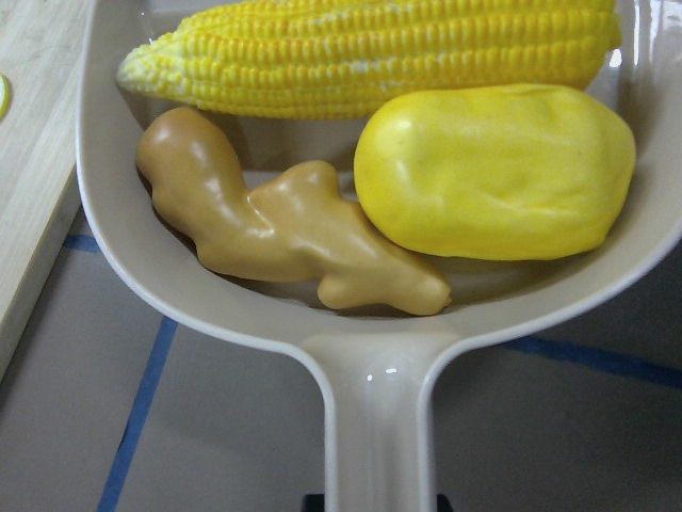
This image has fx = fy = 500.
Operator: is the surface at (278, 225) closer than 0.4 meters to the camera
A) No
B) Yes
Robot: B) Yes
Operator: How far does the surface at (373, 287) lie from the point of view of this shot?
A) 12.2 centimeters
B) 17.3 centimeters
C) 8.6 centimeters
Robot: B) 17.3 centimeters
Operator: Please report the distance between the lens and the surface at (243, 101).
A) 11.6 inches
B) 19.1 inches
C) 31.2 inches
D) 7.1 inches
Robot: D) 7.1 inches
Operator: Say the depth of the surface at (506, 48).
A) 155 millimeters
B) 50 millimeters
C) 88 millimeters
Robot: A) 155 millimeters
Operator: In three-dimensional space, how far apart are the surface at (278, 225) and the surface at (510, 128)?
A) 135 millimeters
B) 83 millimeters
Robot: B) 83 millimeters
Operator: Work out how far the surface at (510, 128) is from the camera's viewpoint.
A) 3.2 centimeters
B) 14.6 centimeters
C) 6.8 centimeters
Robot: B) 14.6 centimeters
